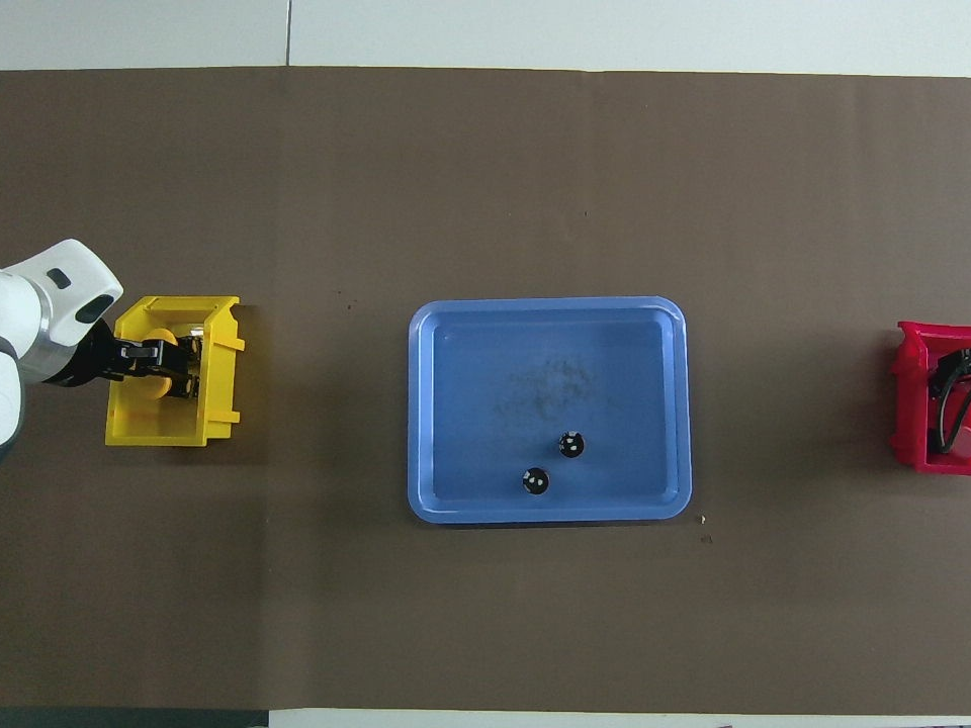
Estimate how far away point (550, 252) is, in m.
0.88
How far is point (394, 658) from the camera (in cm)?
81.4
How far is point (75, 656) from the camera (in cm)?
81.3
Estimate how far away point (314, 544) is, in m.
0.83
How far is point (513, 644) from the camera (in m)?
0.82
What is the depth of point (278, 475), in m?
0.84
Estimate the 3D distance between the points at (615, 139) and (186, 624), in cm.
78.5
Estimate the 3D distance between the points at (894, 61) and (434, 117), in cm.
60.2
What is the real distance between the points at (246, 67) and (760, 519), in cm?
86.9
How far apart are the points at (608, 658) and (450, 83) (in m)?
0.74
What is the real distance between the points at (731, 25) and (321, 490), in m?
0.79
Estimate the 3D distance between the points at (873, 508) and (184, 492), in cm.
83.5
